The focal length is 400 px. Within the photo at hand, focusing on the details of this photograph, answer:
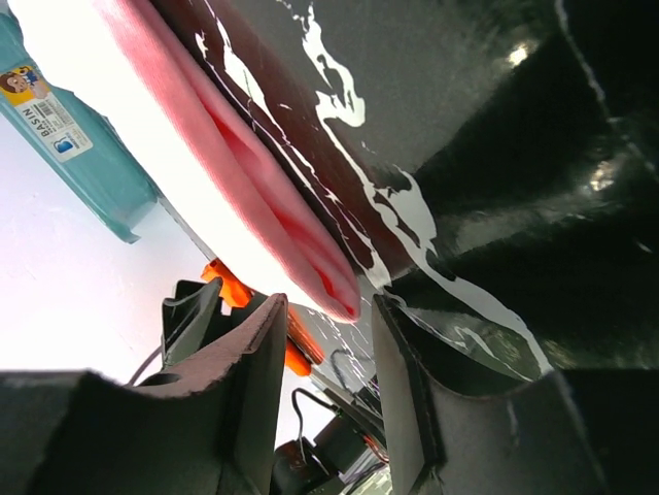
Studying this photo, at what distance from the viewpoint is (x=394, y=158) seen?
0.084m

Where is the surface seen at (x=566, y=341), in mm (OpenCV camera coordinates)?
(47, 18, 81)

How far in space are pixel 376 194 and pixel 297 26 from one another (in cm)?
4.1

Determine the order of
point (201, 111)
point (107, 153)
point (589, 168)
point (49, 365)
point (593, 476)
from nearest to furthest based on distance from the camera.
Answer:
1. point (593, 476)
2. point (589, 168)
3. point (201, 111)
4. point (107, 153)
5. point (49, 365)

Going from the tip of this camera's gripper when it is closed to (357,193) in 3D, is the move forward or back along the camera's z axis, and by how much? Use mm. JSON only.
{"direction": "back", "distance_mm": 42}

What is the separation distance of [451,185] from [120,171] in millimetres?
599

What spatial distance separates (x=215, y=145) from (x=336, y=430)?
507 mm

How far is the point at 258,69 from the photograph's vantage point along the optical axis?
10.3cm

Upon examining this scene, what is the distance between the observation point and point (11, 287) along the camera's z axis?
0.691 metres

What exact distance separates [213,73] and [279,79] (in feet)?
0.134

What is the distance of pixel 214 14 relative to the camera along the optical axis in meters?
0.101

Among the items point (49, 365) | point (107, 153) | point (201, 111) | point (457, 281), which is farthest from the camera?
point (49, 365)

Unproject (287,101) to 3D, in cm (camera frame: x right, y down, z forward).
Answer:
(-1.2, -3.8, 10.3)

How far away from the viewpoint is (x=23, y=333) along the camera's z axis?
693 mm

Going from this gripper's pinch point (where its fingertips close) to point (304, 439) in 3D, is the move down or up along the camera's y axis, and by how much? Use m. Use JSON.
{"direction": "down", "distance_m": 0.244}

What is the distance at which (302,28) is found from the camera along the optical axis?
78 millimetres

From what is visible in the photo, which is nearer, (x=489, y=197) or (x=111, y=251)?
(x=489, y=197)

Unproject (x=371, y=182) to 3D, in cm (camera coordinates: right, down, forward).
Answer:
(0.9, -1.7, 9.8)

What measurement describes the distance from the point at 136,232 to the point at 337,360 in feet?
1.871

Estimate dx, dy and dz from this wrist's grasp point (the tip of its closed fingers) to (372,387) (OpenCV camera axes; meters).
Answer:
(0.031, 0.082, 0.154)

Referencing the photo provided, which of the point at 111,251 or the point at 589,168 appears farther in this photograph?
the point at 111,251

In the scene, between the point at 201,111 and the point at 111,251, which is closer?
the point at 201,111

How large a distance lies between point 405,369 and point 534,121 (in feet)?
0.175

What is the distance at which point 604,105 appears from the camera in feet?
0.149

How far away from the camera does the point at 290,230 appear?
5.27 inches

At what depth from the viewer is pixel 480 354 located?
11.6 cm

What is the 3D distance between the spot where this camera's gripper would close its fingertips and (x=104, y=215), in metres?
0.533
